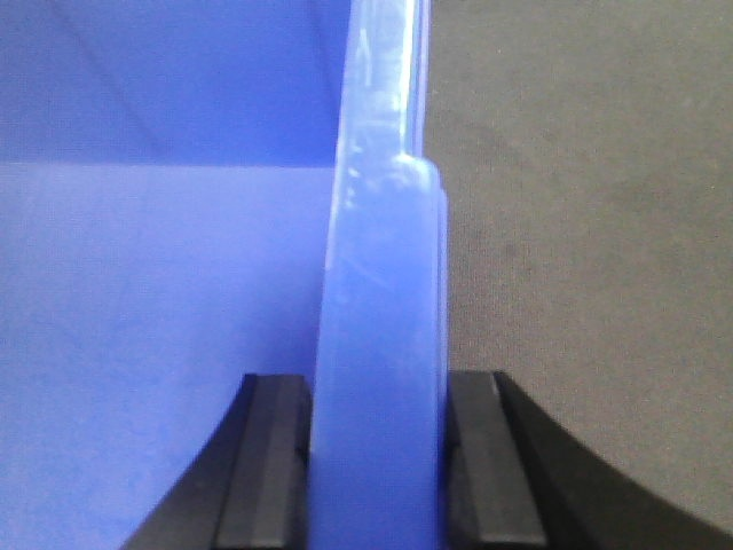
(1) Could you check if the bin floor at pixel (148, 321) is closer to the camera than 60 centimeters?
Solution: Yes
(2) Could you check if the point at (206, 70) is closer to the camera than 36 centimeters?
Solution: Yes
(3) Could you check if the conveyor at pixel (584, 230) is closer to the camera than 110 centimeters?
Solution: Yes
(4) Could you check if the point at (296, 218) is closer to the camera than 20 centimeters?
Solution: No
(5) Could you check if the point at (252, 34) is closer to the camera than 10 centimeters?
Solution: No
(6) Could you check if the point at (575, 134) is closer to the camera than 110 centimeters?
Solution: Yes
